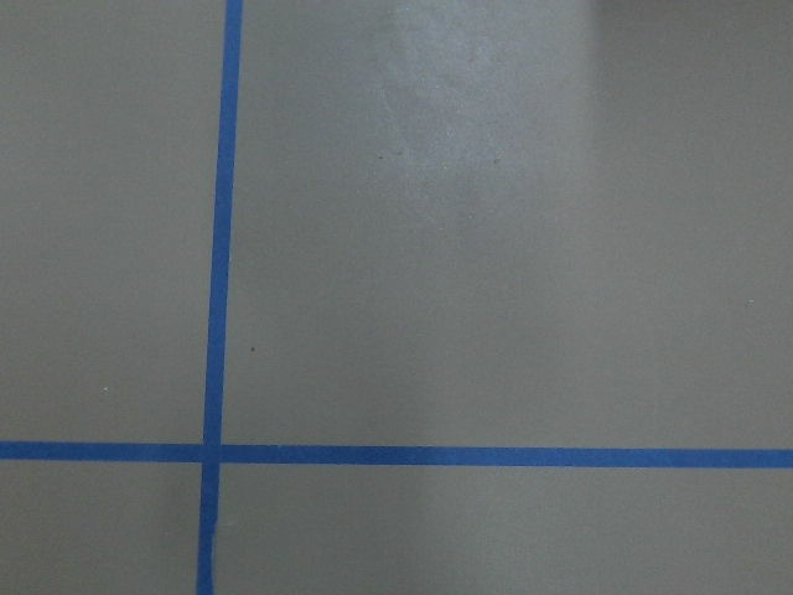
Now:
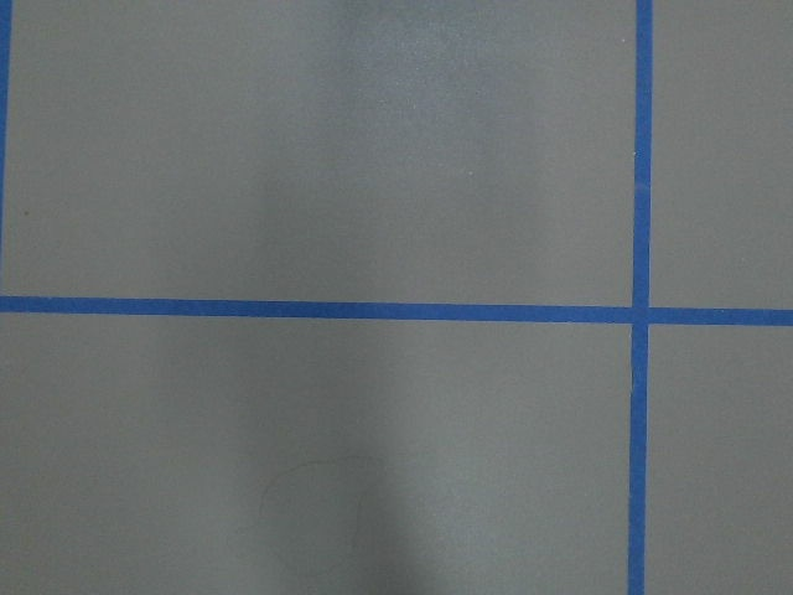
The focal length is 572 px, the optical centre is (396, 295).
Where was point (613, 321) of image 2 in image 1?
out of view
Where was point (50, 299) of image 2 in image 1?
[277, 446]
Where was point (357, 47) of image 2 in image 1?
[613, 165]
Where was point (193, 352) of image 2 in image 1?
[442, 506]
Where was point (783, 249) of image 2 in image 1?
out of view
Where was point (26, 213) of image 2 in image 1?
[250, 349]
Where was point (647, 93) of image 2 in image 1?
out of view
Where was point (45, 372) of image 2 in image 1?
[271, 531]
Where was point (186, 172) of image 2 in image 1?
[429, 302]
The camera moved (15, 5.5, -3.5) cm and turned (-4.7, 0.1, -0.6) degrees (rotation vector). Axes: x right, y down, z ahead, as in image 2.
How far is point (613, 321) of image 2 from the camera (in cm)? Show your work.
In image 1: out of view, so can't triangulate
Depth ≈ 35.4 cm
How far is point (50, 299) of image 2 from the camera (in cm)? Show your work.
In image 1: (277, 446)
Lens distortion: small
Without the rotation = (277, 446) rotated by (4.7, -0.1, 0.6) degrees = (277, 396)
Parallax in x = 277 - 50 = 227 px
Pixels from centre = 277 - 396 = -119 px
Depth = (focal length × move right - pixels from centre × move ahead) / parallax = (572 × 15 - (-119) × (-3.5)) / 227 = (8580 - 416.5) / 227 = 8163.5 / 227 = 36.0 cm
